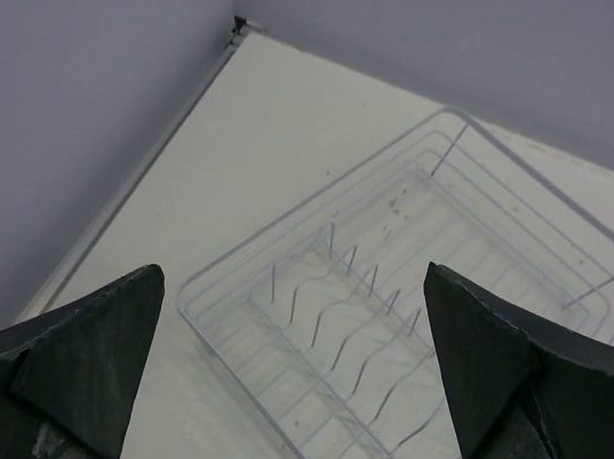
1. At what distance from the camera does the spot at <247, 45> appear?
70.2 cm or so.
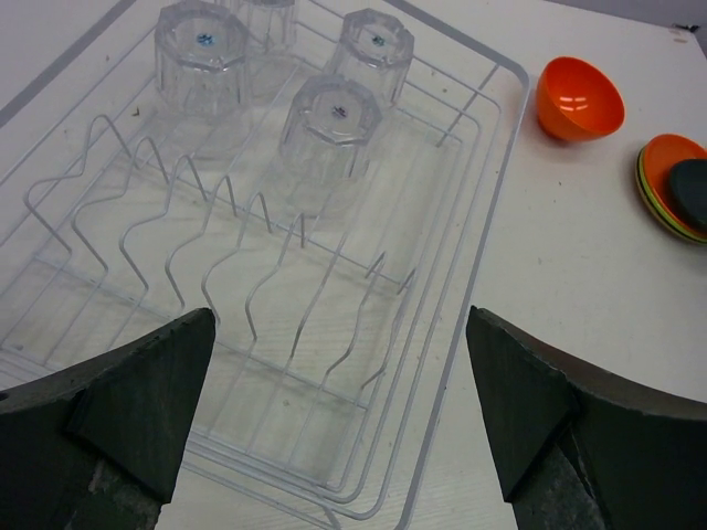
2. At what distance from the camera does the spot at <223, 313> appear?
35.0 cm or so.
